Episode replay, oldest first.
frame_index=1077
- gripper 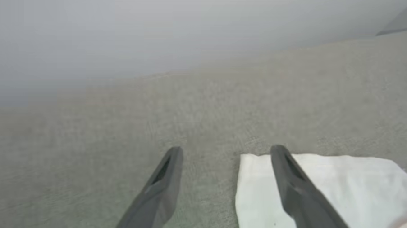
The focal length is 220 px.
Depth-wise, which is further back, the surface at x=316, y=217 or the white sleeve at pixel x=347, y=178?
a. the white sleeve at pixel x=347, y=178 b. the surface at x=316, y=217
a. the white sleeve at pixel x=347, y=178
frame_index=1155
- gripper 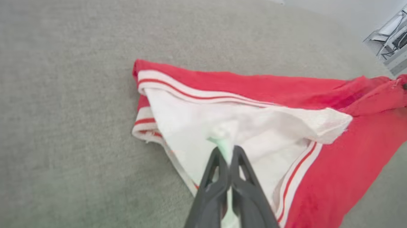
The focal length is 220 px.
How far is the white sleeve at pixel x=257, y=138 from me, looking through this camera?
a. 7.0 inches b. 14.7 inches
a. 7.0 inches
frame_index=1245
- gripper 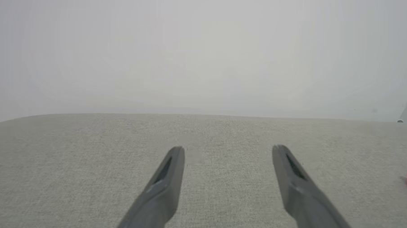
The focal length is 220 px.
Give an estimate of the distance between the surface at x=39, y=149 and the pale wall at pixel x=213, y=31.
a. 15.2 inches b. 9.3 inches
a. 15.2 inches
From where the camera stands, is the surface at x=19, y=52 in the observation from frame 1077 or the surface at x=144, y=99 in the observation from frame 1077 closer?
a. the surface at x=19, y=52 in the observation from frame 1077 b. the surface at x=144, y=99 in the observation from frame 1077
b. the surface at x=144, y=99 in the observation from frame 1077
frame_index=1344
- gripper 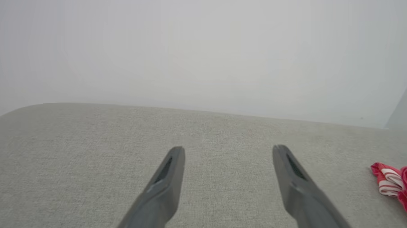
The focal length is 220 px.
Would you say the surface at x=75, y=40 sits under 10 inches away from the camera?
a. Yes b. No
b. No
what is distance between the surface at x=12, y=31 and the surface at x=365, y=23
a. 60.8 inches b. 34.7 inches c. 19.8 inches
b. 34.7 inches
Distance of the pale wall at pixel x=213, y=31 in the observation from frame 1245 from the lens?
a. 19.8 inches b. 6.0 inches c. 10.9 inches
a. 19.8 inches
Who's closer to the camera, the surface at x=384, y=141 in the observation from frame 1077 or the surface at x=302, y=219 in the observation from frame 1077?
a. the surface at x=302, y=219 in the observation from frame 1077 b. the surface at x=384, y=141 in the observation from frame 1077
a. the surface at x=302, y=219 in the observation from frame 1077
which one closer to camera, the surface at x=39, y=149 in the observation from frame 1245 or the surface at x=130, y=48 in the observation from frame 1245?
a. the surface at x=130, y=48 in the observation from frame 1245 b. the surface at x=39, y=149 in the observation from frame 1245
b. the surface at x=39, y=149 in the observation from frame 1245
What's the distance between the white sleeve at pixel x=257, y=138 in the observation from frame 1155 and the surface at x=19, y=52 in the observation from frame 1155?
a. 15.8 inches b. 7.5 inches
b. 7.5 inches
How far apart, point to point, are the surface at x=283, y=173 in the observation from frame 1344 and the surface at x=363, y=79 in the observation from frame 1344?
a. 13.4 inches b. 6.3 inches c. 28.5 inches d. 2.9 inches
c. 28.5 inches
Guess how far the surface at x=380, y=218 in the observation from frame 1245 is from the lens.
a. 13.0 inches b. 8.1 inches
b. 8.1 inches
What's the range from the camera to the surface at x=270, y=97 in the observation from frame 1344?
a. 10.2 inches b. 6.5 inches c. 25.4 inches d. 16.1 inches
c. 25.4 inches
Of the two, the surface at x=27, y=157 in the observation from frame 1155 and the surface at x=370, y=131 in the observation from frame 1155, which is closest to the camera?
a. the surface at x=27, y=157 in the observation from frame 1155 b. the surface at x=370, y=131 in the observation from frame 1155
a. the surface at x=27, y=157 in the observation from frame 1155
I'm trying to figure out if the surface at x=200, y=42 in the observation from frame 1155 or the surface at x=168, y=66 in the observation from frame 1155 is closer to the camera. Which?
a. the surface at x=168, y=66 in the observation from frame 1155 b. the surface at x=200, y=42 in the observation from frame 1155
a. the surface at x=168, y=66 in the observation from frame 1155
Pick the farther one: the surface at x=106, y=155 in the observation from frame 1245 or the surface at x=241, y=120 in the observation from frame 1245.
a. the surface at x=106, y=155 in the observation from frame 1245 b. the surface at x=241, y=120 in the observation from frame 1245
b. the surface at x=241, y=120 in the observation from frame 1245
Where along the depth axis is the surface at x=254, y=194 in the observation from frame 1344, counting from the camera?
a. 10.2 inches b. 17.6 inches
a. 10.2 inches
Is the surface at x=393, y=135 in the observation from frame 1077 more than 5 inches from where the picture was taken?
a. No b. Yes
b. Yes
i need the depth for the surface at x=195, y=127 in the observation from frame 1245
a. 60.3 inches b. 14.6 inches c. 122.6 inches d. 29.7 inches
b. 14.6 inches
